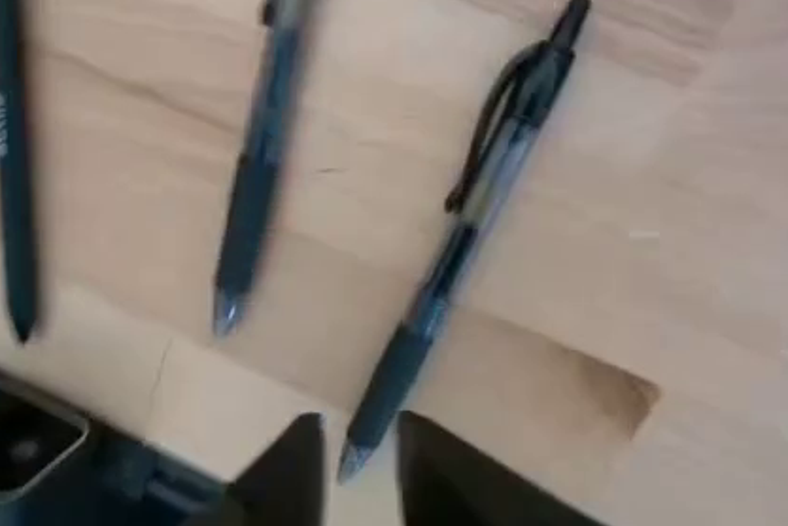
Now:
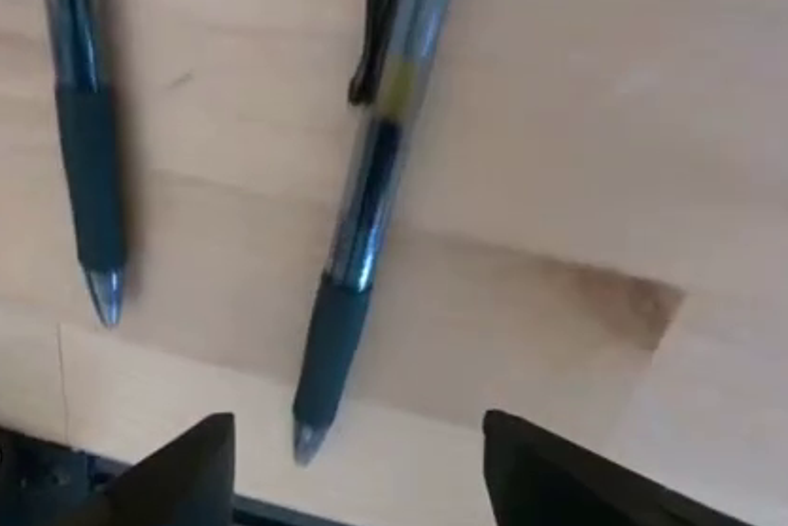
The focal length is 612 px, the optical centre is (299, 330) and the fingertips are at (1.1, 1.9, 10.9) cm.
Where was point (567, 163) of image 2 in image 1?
[589, 279]
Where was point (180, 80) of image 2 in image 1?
[325, 171]
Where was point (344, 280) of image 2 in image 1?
[414, 332]
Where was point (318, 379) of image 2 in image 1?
[374, 408]
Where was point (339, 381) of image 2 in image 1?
[390, 413]
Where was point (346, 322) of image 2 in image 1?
[407, 366]
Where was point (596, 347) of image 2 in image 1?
[590, 423]
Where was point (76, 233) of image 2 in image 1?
[219, 259]
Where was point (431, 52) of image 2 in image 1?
[509, 187]
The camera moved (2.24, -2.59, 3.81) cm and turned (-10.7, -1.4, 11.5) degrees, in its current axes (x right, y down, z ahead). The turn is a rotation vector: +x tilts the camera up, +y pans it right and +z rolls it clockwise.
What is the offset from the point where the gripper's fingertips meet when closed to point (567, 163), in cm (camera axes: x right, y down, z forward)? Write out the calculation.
Same point in image 1: (589, 279)
Lens distortion: small
Corrected for the turn = (589, 279) rotated by (10.7, 1.4, -11.5) degrees = (592, 97)
Disparity in y = 97 - 163 = -66 px
Pixels from centre = 97 - 330 = -233 px
Depth = (focal length * move down - pixels from centre * move ahead) / disparity = (612 * (-2.59) - (-233) * 3.81) / (-66) = (-1585.08 - (-887.73)) / (-66) = -697.35 / (-66) = 10.6 cm
Right of the camera = (x - centre x) * depth / focal length = (567 - 299) * 10.6 / 612 = 4.6 cm
Down from the camera = (y - centre y) * depth / focal length = (163 - 330) * 10.6 / 612 = -2.9 cm
Offset = (right, down, depth) - fingertips = (4.6, -2.9, 10.6) - (1.1, 1.9, 10.9) = (3.5, -4.8, -0.3) cm
Between the fingers? no
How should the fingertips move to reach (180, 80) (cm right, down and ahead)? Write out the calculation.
Same point in image 1: (325, 171)
Lens distortion: small
Corrected for the turn = (325, 171) rotated by (10.7, 1.4, -11.5) degrees = (296, 38)
Disparity in x = 296 - 180 = 116 px
Pixels from centre = 296 - 299 = -3 px
Depth = (focal length * move right - pixels from centre * move ahead) / disparity = (612 * 2.24 - (-3) * 3.81) / 116 = (1370.88 - (-11.43)) / 116 = 1382.31 / 116 = 11.9 cm
Right of the camera = (x - centre x) * depth / focal length = (180 - 299) * 11.9 / 612 = -2.3 cm
Down from the camera = (y - centre y) * depth / focal length = (80 - 330) * 11.9 / 612 = -4.9 cm
Offset = (right, down, depth) - fingertips = (-2.3, -4.9, 11.9) - (1.1, 1.9, 10.9) = (-3.4, -6.8, 1.0) cm
Between the fingers? no
